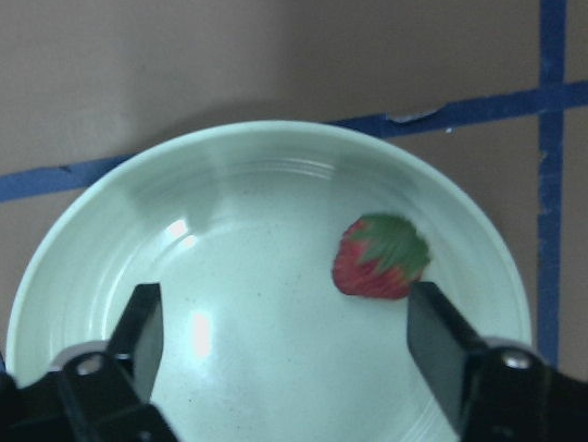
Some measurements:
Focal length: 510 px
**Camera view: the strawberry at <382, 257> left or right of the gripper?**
Right

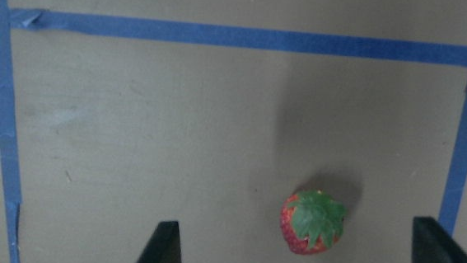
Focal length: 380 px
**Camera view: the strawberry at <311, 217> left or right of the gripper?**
Right

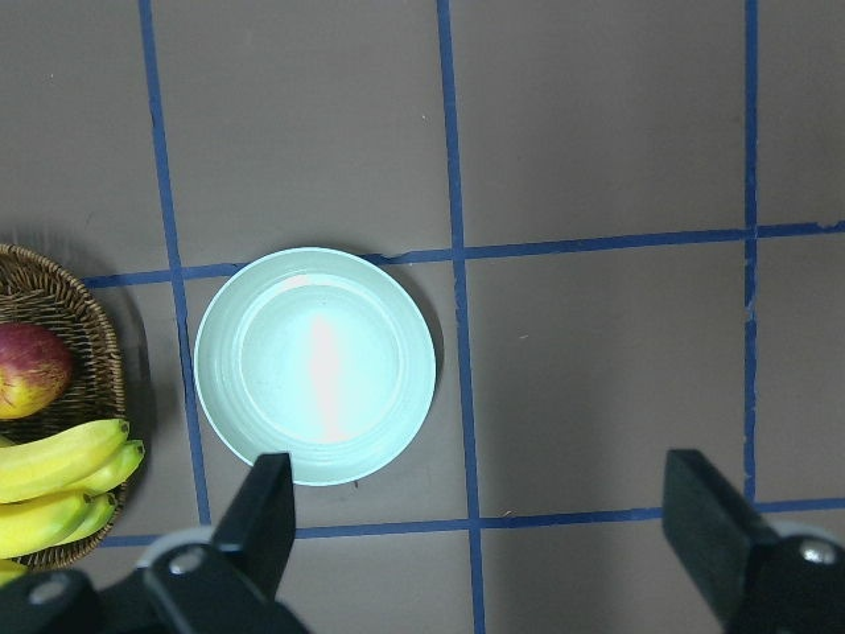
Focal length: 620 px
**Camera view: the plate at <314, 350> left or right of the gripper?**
Left

